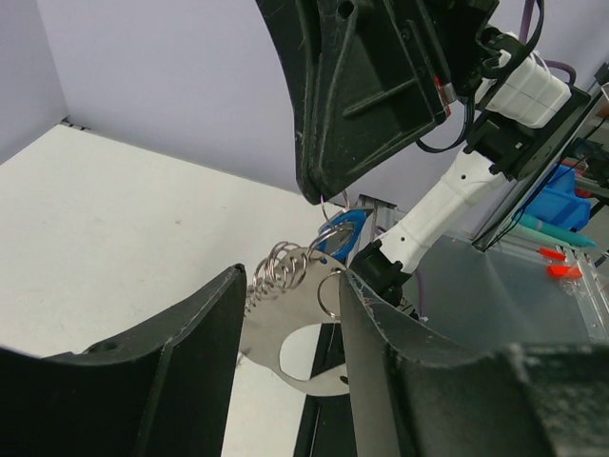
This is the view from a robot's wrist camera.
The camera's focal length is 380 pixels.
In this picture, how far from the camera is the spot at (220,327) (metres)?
0.108 metres
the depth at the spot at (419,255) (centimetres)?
56.0 centimetres
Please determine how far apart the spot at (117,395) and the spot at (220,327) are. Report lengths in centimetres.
5.7 centimetres
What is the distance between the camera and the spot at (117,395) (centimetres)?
5.1 centimetres
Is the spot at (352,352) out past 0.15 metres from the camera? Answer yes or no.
no
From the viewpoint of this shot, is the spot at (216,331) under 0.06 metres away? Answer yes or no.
no
